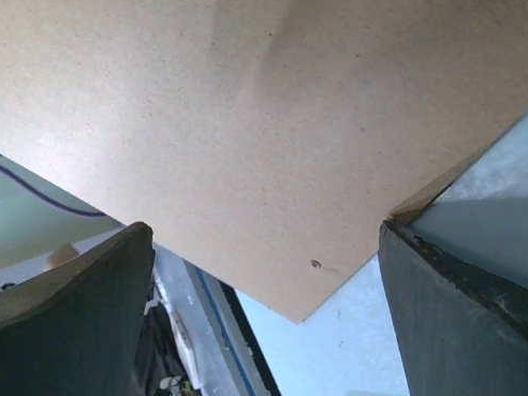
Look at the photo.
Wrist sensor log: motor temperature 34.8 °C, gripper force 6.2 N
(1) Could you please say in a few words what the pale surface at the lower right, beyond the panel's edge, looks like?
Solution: A plain, light bluish-grey surface
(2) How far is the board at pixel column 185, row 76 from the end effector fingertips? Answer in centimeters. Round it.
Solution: about 5 cm
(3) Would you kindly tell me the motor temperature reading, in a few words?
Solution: 34.8 °C
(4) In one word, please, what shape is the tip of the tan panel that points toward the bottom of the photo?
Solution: Corner
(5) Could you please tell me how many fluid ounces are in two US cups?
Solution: 16 US fluid ounces
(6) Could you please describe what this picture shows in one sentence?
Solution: A close-up from a gripper's camera shows a large, flat tan panel with a small dark mark near one corner, with two dark gripper fingers at the lower edges and a blurry, cluttered area at the lower left.
